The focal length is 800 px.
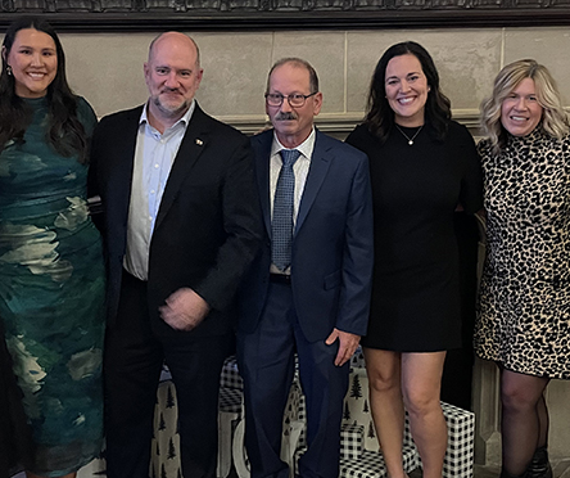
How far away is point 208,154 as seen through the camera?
8.69 feet

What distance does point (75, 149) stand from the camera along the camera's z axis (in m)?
2.64

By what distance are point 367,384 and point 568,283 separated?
3.10 feet

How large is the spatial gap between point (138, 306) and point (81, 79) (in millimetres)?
994

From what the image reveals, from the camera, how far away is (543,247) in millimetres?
2752

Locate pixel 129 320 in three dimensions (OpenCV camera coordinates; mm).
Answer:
(-528, 278, 2749)

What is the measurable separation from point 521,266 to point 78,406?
1609mm

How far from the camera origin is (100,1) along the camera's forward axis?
3.08 m

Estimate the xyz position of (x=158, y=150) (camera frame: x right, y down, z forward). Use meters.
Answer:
(-0.42, -0.29, 2.68)

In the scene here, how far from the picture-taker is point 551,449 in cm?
349

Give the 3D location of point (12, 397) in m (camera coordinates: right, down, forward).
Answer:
(-0.89, 0.52, 2.66)

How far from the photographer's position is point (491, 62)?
3.27m

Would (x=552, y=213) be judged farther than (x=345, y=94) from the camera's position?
No

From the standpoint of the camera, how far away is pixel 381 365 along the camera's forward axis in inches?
114

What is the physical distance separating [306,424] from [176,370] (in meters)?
0.56

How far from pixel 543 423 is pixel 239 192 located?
1531 millimetres

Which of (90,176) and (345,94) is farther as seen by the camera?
(345,94)

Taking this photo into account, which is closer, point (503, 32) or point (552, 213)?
point (552, 213)

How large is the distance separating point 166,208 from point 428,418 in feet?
3.98

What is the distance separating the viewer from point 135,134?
2695mm

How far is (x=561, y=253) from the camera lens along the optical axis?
9.04 ft
